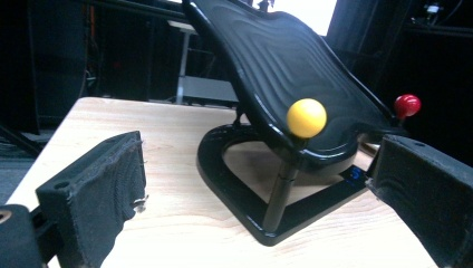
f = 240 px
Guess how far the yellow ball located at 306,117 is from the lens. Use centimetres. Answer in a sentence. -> The distance between the lens and the yellow ball located at 306,117 is 18.8cm.
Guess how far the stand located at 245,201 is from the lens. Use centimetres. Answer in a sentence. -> The distance between the lens and the stand located at 245,201 is 28.3cm.
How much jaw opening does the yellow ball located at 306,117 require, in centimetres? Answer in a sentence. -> The yellow ball located at 306,117 is approximately 3.0cm in width.
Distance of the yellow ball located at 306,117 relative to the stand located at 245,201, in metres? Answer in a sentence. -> The straight-line distance between the stand located at 245,201 and the yellow ball located at 306,117 is 0.138m.
